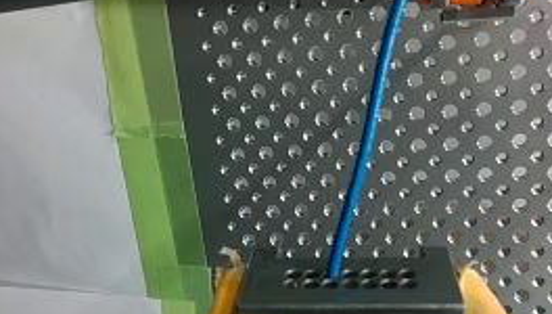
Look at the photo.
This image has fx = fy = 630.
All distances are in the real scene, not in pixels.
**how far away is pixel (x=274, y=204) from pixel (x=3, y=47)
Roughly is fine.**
~22 cm

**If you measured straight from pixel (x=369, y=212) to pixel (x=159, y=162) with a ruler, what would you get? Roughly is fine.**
~15 cm

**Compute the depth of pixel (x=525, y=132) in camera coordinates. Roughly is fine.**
~36 cm

